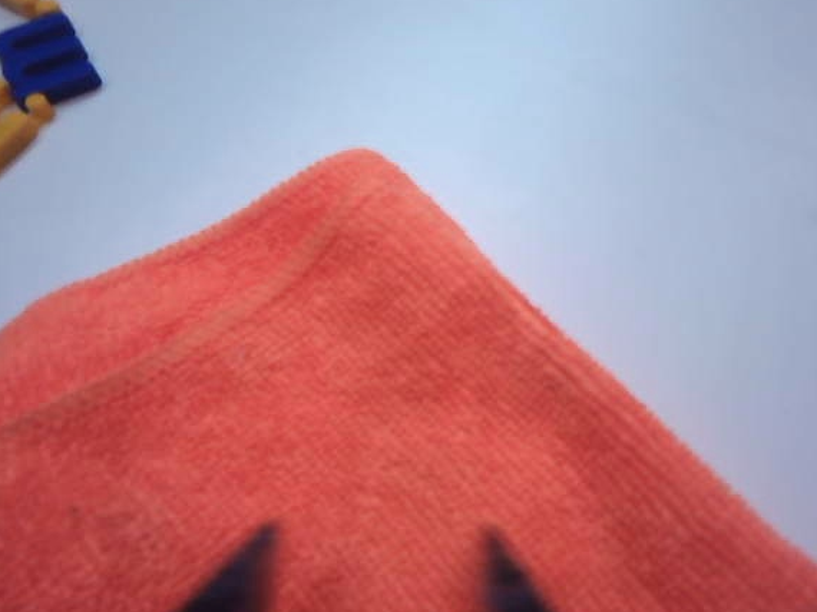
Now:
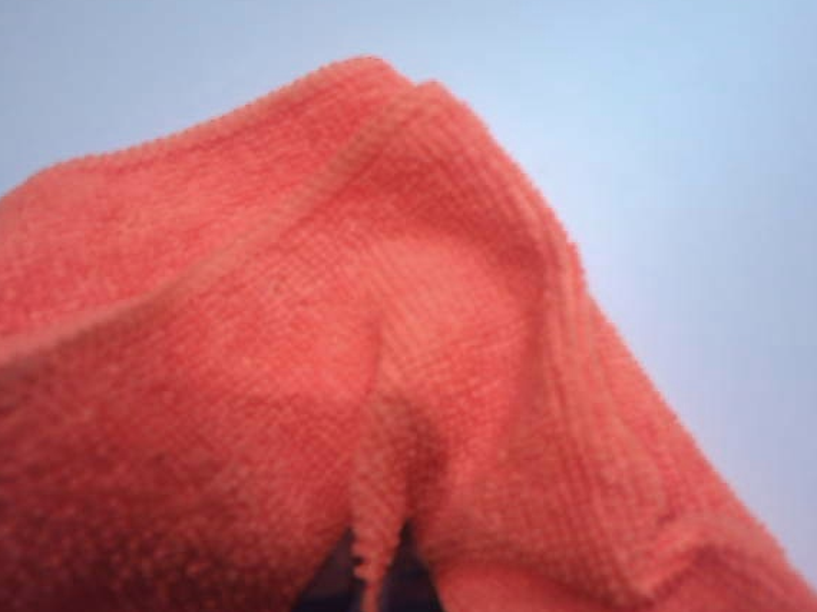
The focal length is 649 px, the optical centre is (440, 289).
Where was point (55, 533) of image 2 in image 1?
out of view
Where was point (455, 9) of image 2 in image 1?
out of view
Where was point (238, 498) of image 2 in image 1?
out of view
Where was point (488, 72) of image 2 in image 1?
out of view
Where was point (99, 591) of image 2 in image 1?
out of view
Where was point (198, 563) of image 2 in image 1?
out of view
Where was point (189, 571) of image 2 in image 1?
out of view
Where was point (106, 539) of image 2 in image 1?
out of view
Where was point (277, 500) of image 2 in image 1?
out of view
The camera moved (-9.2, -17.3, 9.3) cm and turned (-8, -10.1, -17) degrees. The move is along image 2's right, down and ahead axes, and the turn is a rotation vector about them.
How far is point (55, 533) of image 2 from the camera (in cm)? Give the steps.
Same point in image 1: out of view, so can't triangulate
Estimated depth ≈ 10.8 cm
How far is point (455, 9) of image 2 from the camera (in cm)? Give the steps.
Same point in image 1: out of view, so can't triangulate
Estimated depth ≈ 15.2 cm
